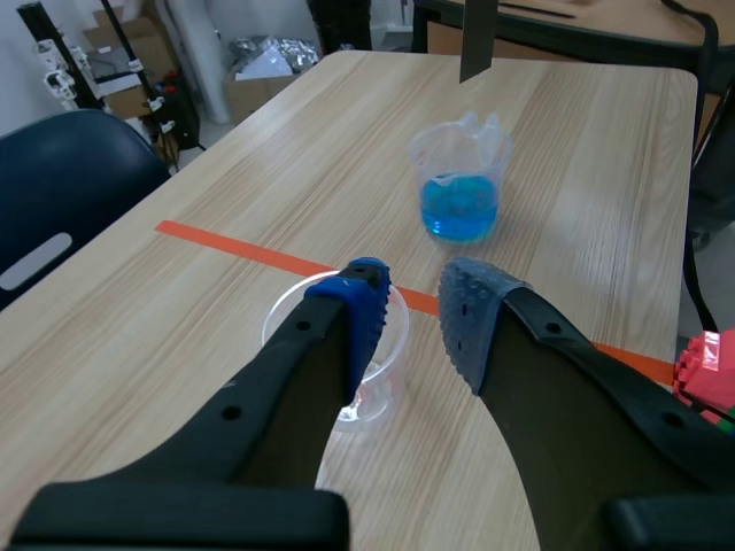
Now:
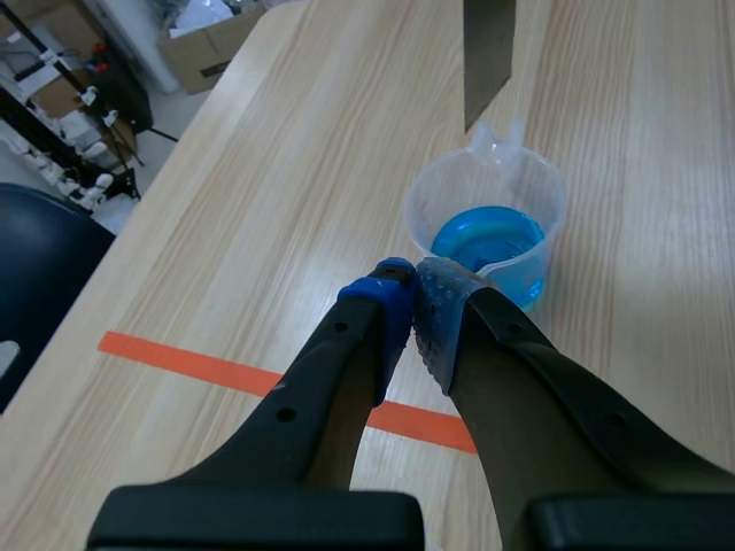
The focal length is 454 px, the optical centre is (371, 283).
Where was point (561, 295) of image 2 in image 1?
[504, 236]
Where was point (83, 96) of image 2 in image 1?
[151, 103]
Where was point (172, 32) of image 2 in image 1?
[237, 76]
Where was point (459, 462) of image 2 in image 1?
[412, 314]
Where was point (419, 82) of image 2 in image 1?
[436, 109]
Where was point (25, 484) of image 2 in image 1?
[80, 300]
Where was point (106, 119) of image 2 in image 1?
[163, 127]
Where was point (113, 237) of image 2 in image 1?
[172, 179]
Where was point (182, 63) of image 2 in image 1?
[237, 102]
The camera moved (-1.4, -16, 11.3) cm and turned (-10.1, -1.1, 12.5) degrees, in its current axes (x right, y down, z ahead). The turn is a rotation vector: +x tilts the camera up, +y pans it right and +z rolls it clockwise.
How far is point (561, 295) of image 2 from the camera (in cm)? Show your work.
Match in image 1: (504, 236)
Lens distortion: small
With the camera's turn undone = (504, 236) rotated by (10.1, 1.1, -12.5) degrees = (496, 122)
Parallax in y = 122 - 295 = -173 px
Pixels from centre = 122 - 283 = -161 px
Depth = (focal length * move down - pixels from centre * move ahead) / parallax = (454 * (-16) - (-161) * 11.3) / (-173) = (-7264 - (-1819.3)) / (-173) = -5444.7 / (-173) = 31.5 cm
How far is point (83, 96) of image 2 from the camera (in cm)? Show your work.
Match in image 1: (151, 103)
Lens distortion: small
With the camera's turn undone = (151, 103) rotated by (10.1, 1.1, -12.5) degrees = (99, 63)
Parallax in y = 63 - 96 = -33 px
Pixels from centre = 63 - 283 = -220 px
Depth = (focal length * move down - pixels from centre * move ahead) / parallax = (454 * (-16) - (-220) * 11.3) / (-33) = (-7264 - (-2486)) / (-33) = -4778 / (-33) = 144.8 cm
